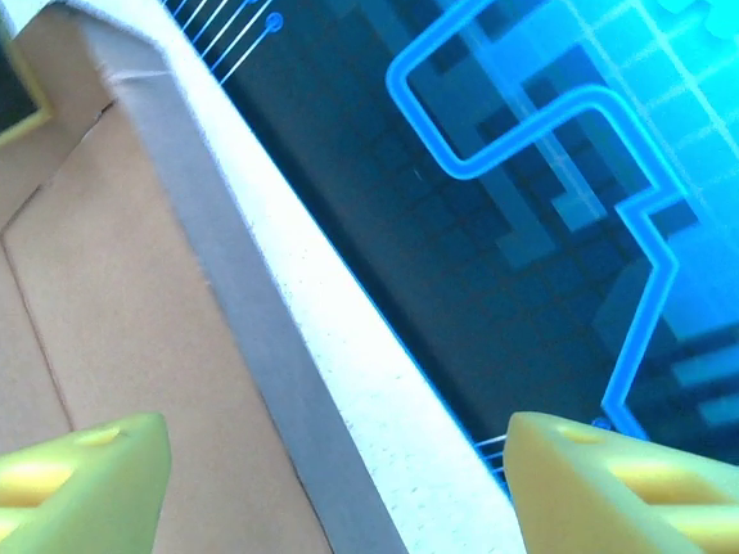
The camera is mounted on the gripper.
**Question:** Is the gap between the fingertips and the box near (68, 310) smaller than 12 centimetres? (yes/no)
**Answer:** no

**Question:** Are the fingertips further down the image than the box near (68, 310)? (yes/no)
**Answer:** yes

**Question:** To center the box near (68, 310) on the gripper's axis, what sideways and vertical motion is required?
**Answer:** 14.7 centimetres left, then 8.0 centimetres down

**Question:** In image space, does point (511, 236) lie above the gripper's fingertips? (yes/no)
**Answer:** yes

